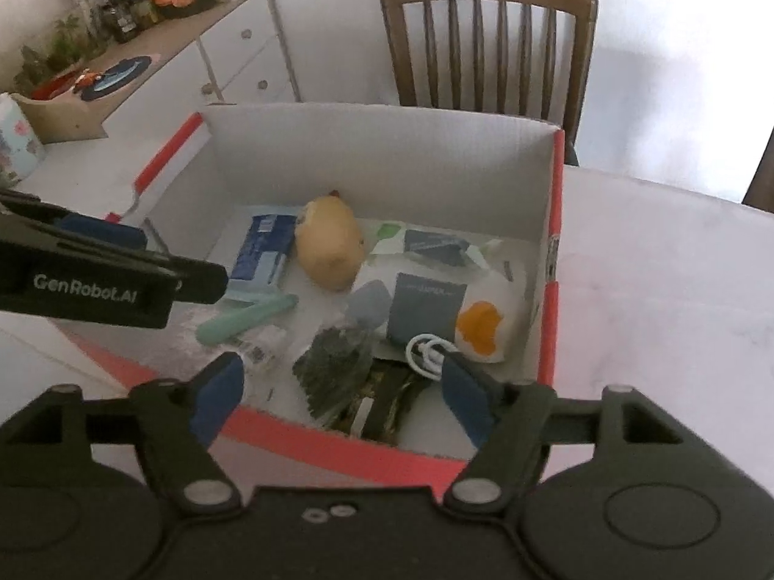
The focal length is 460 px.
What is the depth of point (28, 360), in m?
0.348
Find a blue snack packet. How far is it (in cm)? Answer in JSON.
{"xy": [260, 254], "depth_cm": 35.7}
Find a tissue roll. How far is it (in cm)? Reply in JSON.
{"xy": [3, 144], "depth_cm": 53.3}
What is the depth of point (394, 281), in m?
0.282
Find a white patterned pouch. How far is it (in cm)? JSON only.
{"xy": [434, 302], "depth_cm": 26.7}
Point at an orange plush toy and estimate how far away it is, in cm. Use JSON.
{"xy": [330, 250], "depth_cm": 31.2}
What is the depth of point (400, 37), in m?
0.905
